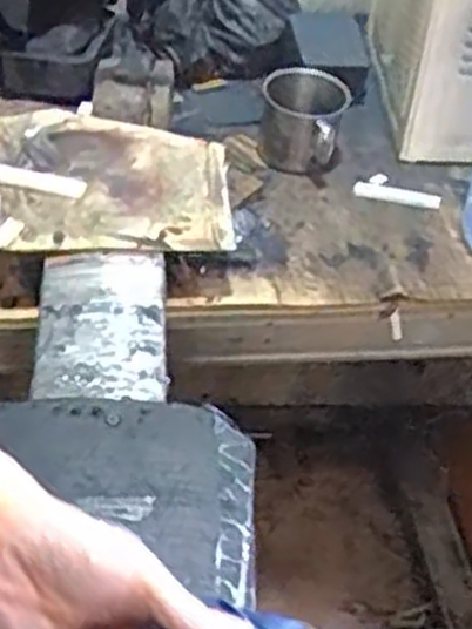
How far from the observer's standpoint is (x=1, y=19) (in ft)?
2.957

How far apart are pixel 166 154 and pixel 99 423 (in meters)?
0.300

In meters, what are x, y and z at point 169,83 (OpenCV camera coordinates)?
(-0.067, -0.229, 0.918)

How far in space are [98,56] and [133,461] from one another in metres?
0.503

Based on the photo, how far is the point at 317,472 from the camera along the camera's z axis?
62.84 inches

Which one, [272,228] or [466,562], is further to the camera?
[466,562]

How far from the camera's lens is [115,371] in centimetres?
64.2

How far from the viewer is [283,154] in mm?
901

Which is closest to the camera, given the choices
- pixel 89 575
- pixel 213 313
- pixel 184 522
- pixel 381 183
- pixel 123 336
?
pixel 89 575

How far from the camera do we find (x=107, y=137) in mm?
813

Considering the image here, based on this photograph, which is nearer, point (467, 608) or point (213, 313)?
point (213, 313)

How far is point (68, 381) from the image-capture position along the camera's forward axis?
634mm

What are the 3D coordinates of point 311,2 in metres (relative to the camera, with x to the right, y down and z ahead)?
(0.086, -0.357, 1.073)

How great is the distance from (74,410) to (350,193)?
383mm

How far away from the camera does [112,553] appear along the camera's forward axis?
43.4 cm

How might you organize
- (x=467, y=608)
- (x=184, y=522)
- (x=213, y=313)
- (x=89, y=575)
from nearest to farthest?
(x=89, y=575), (x=184, y=522), (x=213, y=313), (x=467, y=608)

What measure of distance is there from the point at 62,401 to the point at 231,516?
0.141m

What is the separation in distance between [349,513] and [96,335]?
996mm

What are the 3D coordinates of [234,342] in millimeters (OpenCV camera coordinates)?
(-2, 25, 807)

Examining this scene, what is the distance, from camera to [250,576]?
544 millimetres

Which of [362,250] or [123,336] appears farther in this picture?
[362,250]

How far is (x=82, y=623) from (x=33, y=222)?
0.390 m

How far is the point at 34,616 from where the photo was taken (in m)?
0.434
